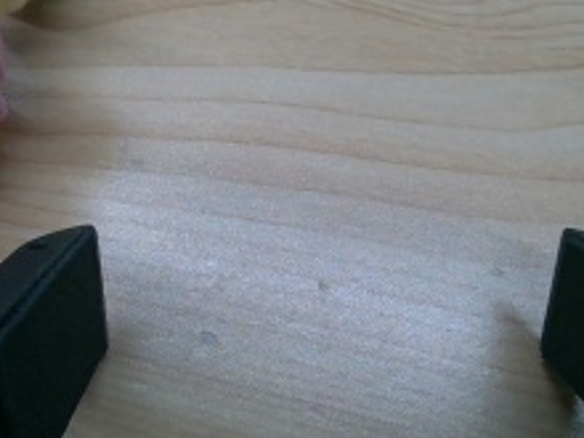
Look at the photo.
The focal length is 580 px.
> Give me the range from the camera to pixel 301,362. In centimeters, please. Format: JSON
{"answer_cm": 9.8}
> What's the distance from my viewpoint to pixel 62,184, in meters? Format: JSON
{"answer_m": 0.115}
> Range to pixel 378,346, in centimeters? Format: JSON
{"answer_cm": 10.0}
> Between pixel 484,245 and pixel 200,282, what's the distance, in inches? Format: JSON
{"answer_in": 2.1}
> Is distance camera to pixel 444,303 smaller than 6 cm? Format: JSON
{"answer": false}
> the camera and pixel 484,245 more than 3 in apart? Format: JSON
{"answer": true}
